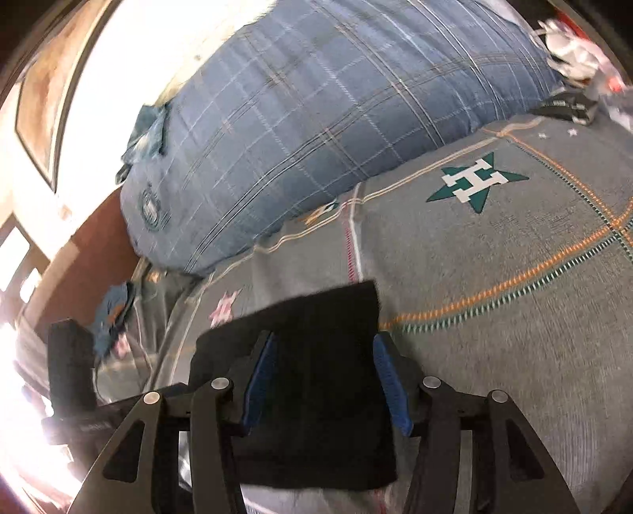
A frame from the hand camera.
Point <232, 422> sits 6 cm from the camera.
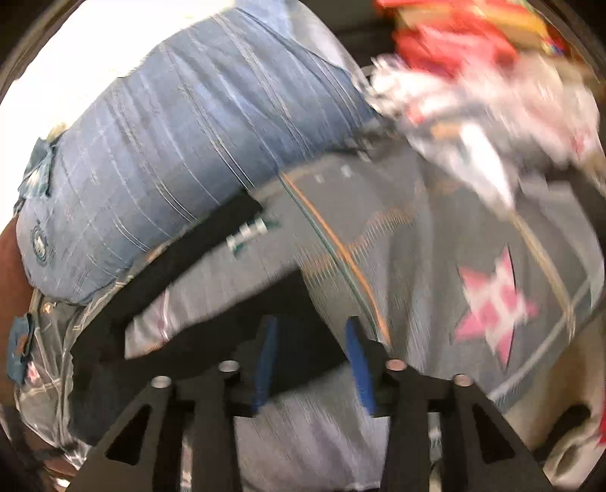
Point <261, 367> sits 8 cm from the camera.
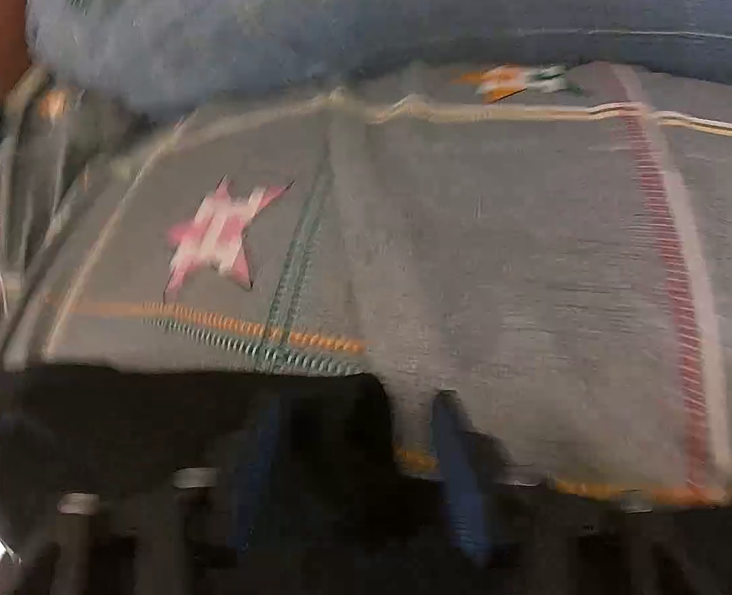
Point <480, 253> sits 16 cm from the camera.
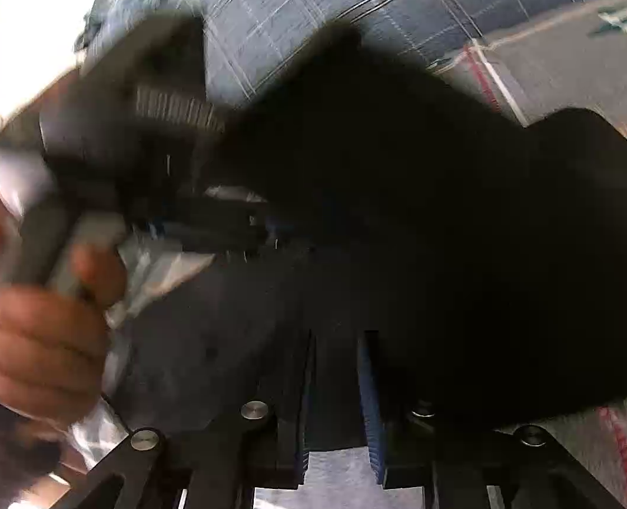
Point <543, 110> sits 16 cm from the camera.
